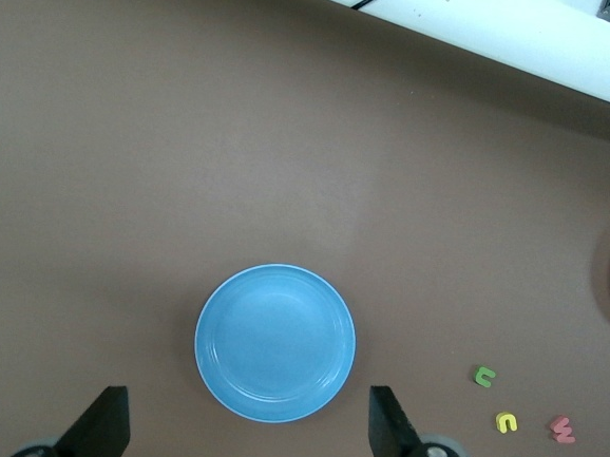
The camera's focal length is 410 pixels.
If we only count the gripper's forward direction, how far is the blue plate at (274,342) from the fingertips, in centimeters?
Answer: 35.0 cm.
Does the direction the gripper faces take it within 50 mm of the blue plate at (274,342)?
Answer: No.
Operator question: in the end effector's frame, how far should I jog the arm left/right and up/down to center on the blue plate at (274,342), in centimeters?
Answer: Right by 0.9 cm, down by 10.0 cm.
